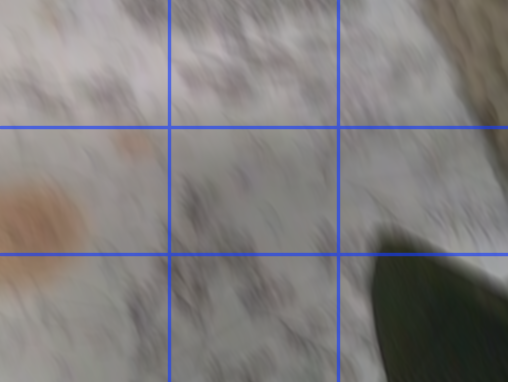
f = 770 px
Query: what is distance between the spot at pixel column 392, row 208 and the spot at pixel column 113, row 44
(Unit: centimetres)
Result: 11.7
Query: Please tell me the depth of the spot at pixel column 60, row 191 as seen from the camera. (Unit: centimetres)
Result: 25.2
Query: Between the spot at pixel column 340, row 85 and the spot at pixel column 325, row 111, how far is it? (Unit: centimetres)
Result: 1.4
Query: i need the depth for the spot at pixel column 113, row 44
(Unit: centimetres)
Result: 28.4
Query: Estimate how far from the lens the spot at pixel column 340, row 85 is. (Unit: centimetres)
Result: 29.2
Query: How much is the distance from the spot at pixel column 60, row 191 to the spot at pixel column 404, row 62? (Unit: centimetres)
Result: 13.9
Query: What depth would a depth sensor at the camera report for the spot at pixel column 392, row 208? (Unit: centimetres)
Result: 27.0
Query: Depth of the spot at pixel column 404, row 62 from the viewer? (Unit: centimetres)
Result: 30.1
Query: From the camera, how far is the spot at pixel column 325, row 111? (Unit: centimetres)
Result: 28.5
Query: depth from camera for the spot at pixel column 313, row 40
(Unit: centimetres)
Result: 30.0
